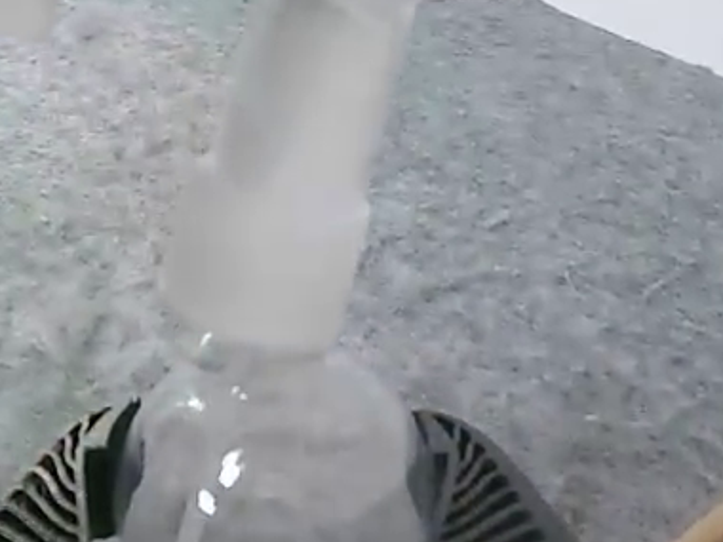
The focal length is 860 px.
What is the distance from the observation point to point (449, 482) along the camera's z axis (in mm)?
105

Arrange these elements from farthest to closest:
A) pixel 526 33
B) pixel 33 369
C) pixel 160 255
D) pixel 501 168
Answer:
pixel 526 33 > pixel 501 168 > pixel 160 255 > pixel 33 369

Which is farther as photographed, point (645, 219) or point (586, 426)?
point (645, 219)

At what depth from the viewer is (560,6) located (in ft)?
1.71

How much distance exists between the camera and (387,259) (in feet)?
1.12

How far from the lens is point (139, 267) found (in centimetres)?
32.5

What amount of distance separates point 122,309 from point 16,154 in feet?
0.36

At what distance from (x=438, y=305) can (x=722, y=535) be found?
5.62 inches

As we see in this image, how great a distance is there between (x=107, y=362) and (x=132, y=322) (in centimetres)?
2.0

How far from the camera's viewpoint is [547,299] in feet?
1.10

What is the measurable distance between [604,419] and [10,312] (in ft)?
0.69

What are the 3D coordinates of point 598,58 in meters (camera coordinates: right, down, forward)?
(0.131, -0.118, 0.481)

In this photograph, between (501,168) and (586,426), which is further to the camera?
(501,168)

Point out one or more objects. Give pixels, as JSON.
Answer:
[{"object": "bottle", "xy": [254, 523]}]

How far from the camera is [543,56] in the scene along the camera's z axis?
477mm

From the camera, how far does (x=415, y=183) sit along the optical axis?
14.99 inches

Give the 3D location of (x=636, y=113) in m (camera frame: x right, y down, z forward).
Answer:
(0.139, -0.080, 0.442)

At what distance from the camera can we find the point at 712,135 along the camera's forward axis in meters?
0.43
